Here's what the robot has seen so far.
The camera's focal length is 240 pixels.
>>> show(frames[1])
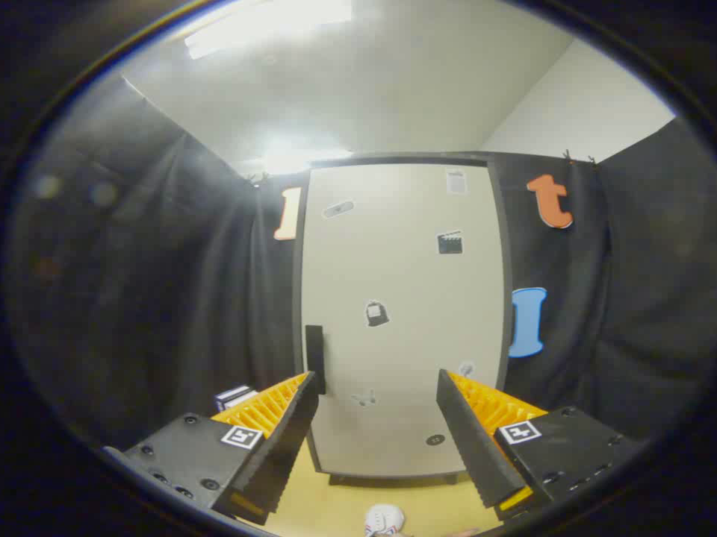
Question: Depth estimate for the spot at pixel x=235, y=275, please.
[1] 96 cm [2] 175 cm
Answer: 1

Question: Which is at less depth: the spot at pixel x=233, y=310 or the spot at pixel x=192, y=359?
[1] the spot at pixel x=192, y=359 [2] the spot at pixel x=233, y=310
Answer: 1

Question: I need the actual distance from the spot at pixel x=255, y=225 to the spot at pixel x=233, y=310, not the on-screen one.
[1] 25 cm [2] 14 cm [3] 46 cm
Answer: 3

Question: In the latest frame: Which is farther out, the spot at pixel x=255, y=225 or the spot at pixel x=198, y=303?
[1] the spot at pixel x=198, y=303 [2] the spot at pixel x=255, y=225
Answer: 2

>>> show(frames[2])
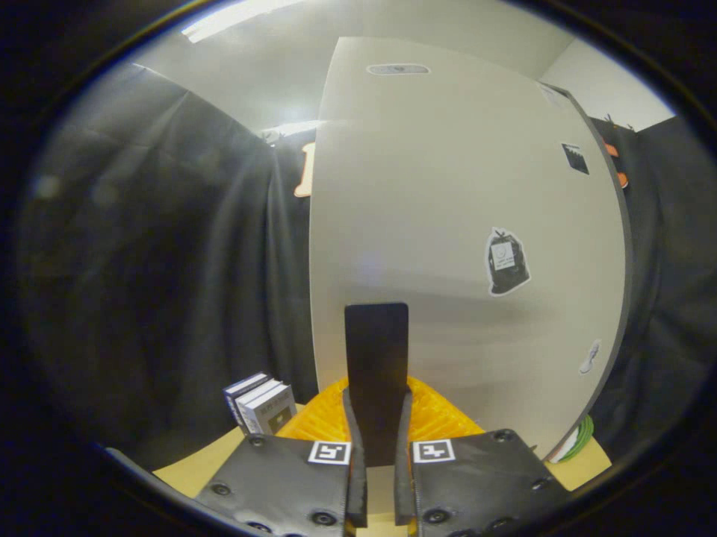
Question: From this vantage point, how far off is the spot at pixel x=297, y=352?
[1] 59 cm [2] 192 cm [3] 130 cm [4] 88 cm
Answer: 4

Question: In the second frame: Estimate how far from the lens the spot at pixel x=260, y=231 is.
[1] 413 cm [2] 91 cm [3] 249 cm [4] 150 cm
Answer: 2

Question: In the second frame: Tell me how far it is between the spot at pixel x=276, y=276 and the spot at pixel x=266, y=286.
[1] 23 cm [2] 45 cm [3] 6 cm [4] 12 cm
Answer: 3

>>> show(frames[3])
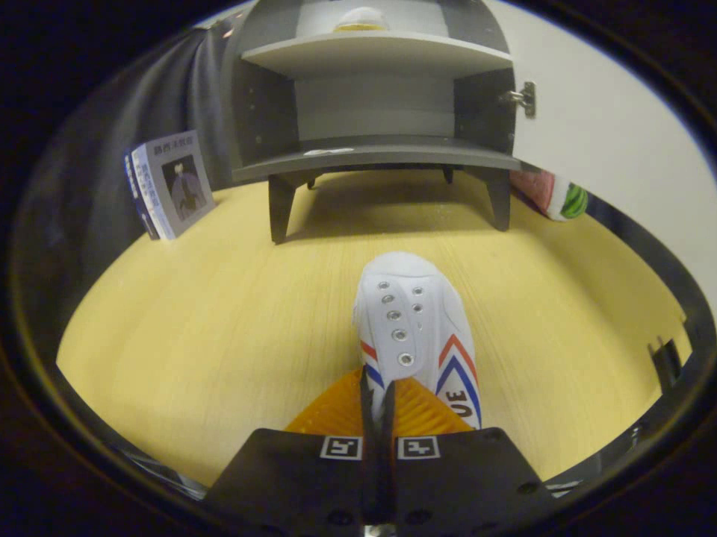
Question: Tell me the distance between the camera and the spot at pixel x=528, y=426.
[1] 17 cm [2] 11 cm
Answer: 2

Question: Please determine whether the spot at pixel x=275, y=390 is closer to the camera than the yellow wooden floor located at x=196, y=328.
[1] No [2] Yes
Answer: 2

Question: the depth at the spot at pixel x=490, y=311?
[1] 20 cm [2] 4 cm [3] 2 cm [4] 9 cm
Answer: 1

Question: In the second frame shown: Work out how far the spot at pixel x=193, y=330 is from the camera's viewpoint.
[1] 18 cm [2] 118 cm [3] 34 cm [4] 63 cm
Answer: 4

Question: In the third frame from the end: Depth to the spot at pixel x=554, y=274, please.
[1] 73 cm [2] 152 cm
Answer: 1

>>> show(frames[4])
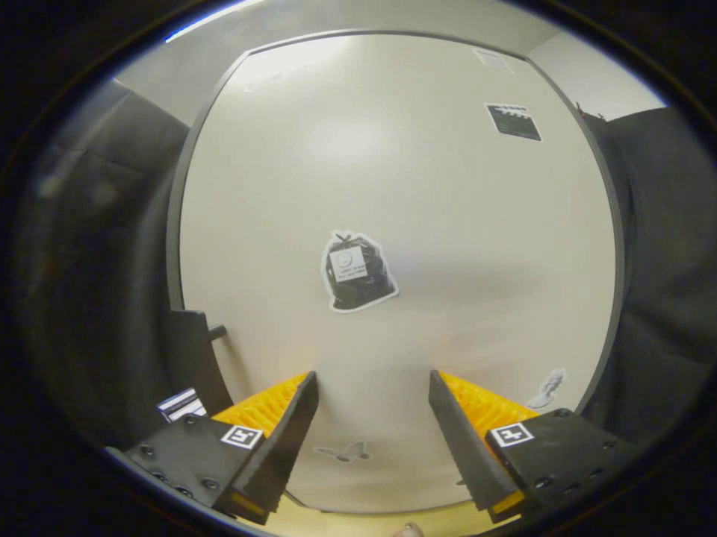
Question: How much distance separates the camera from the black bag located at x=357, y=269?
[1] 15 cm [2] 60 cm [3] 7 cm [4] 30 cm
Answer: 1

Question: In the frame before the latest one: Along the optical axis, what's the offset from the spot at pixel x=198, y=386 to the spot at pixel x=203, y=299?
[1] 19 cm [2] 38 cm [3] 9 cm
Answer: 3

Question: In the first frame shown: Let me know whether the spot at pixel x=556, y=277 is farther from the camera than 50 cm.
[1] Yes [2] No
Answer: 1

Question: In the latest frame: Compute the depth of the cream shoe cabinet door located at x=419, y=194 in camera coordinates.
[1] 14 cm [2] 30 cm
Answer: 1

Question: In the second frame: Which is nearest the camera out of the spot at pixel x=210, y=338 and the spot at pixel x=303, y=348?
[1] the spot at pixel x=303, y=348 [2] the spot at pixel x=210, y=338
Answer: 2

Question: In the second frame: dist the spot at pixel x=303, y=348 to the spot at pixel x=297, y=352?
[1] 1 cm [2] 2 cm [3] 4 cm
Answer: 3

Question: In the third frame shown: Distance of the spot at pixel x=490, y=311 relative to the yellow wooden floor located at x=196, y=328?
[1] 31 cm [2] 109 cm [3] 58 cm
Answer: 1

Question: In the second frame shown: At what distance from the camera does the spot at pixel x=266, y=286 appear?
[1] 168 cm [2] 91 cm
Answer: 2

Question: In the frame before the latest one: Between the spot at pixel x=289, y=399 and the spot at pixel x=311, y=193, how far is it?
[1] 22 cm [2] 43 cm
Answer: 2

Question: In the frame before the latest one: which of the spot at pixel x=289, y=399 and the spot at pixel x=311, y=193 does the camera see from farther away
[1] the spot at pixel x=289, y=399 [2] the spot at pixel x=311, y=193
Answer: 2

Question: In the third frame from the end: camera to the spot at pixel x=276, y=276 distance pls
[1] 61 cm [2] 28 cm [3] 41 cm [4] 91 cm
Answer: 4

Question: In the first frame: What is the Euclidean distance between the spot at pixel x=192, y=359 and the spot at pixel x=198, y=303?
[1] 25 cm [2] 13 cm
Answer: 1

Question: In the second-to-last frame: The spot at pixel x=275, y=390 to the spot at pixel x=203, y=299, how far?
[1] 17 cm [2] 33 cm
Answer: 1

